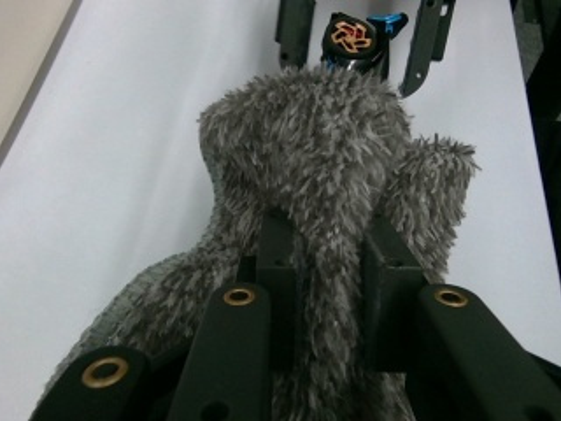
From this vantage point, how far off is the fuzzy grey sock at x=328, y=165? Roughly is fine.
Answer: ~9 cm
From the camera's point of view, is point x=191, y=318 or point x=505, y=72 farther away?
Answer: Point x=505, y=72
